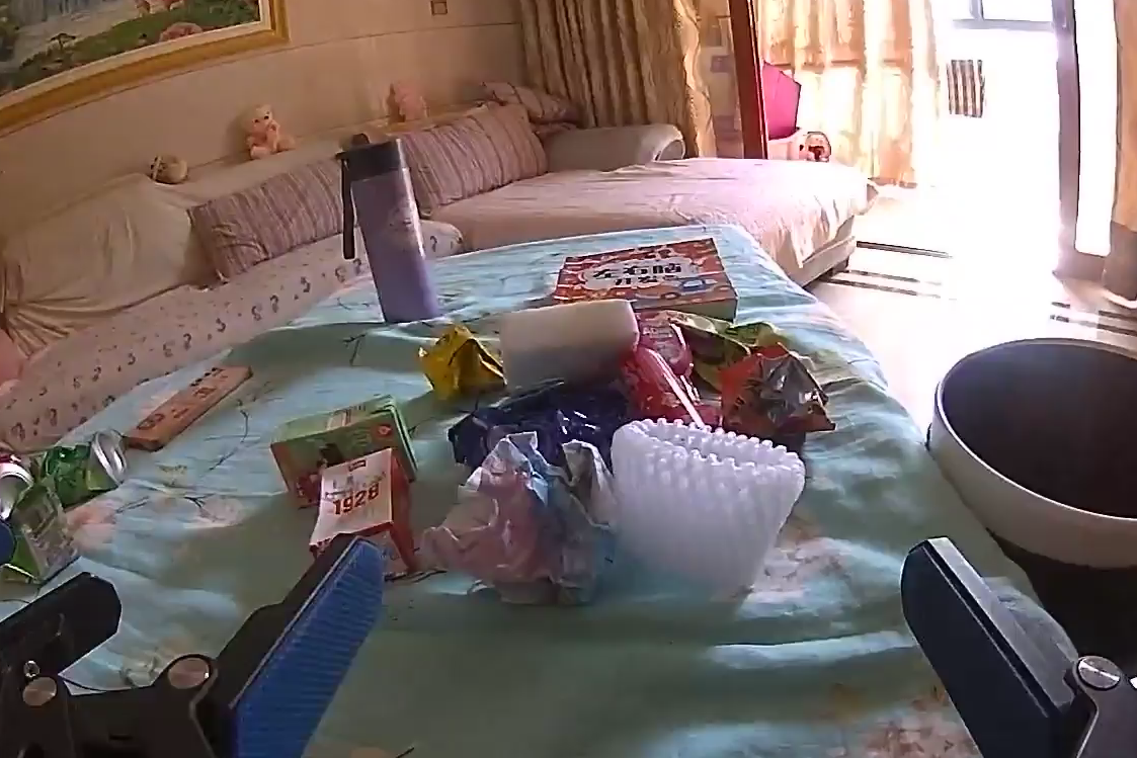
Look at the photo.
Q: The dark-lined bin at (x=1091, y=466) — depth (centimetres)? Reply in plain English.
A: I'd say 35.2 cm.
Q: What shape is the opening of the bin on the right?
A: The opening of the bin is round.
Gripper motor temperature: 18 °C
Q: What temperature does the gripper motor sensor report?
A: The gripper motor sensor reports 18 °C.
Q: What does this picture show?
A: It shows a living room where a table with a floral cloth holds crumpled wrappers, small boxes, cans and other items in front of a gripper, with a sofa behind.
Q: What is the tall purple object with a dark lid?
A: A drink bottle
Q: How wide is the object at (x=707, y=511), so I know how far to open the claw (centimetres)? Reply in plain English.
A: I'd estimate 7.3 cm.
